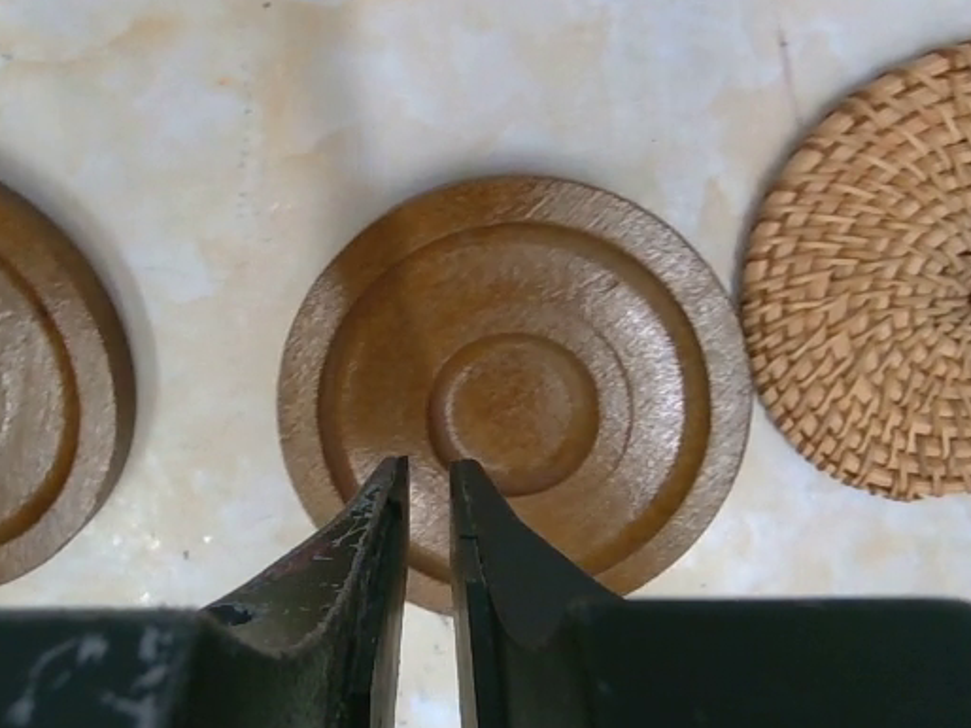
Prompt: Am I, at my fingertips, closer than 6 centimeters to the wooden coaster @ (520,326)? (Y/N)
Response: Y

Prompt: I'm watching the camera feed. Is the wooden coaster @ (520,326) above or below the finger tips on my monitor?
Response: In the 2D image, the wooden coaster @ (520,326) is above the finger tips.

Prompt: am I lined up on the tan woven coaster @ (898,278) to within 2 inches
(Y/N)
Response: N

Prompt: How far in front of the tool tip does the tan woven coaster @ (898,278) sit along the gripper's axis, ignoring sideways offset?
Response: 4.5 centimeters from the fingertips.

